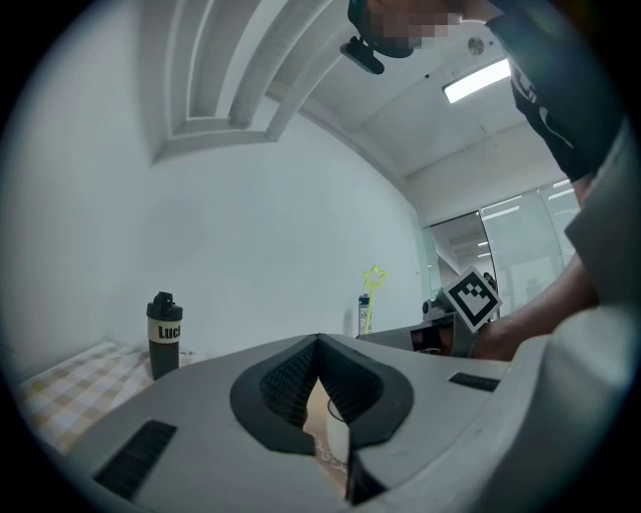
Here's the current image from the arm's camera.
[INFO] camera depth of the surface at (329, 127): 1485 millimetres
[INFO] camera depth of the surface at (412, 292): 1451 millimetres
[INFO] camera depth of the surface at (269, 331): 562 millimetres
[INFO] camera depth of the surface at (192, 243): 459 millimetres
